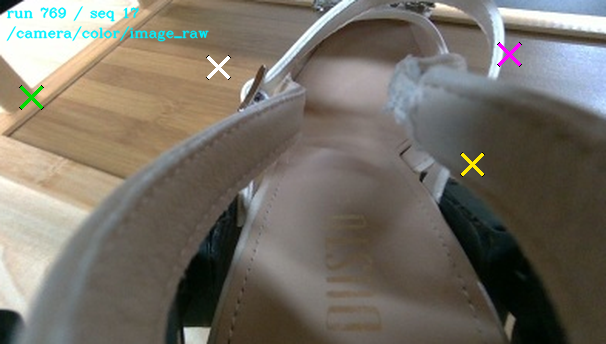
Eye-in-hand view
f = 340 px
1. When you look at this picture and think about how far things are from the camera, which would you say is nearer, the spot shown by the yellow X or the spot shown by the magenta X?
In the comparison between the spot shown by the yellow X and the spot shown by the magenta X, the closer to the camera is the spot shown by the yellow X.
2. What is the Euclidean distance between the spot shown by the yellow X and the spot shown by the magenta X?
The vector from the spot shown by the yellow X to the spot shown by the magenta X has a length of 172mm.
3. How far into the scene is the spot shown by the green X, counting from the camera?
In camera coordinates, the spot shown by the green X has a depth of 220mm.
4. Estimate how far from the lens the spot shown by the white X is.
From where the picture was taken, the spot shown by the white X is about 228mm away.
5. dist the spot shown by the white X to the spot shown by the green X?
Going straight from the spot shown by the white X to the spot shown by the green X covers 125mm.
